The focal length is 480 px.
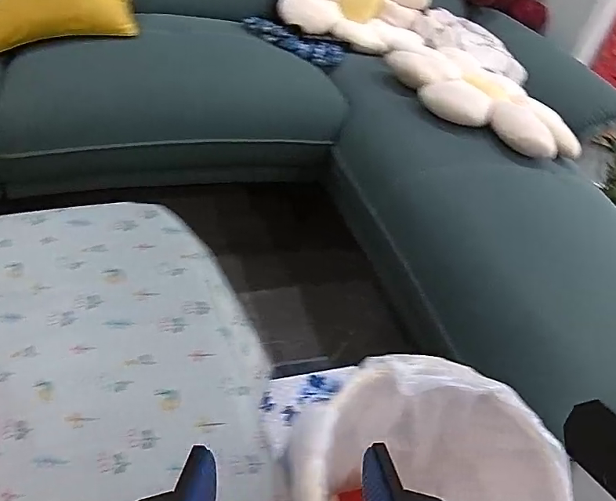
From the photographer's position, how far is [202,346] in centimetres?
39.0

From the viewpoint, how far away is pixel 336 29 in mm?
1258

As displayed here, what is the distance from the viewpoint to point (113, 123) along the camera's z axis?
0.784 metres

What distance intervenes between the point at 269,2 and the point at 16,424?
4.195 ft

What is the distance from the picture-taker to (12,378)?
0.315 metres

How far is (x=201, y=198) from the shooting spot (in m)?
1.228

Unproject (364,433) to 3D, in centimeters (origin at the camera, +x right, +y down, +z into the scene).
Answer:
(5.7, 17.6, 44.4)

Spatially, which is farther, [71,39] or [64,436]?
[71,39]

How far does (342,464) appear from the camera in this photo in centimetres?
46.2

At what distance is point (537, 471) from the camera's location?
0.382m

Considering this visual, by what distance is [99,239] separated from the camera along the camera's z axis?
0.447 m

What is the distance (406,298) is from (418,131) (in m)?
0.348

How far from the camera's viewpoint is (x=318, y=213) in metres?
1.323

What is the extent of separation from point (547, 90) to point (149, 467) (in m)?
1.516

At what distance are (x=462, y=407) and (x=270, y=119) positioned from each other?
67.9 centimetres

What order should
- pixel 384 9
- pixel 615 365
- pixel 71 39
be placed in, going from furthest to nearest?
pixel 384 9 > pixel 71 39 > pixel 615 365

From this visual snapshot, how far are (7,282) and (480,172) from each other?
2.573 feet

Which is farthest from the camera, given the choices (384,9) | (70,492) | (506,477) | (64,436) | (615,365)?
(384,9)

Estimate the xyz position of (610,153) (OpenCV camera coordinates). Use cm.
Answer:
(118.6, -43.2, 162.4)

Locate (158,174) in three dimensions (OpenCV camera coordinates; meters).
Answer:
(-0.289, -0.155, 0.912)

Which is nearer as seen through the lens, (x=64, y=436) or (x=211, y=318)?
(x=64, y=436)

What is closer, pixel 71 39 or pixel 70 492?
pixel 70 492

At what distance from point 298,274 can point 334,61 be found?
1.728 ft
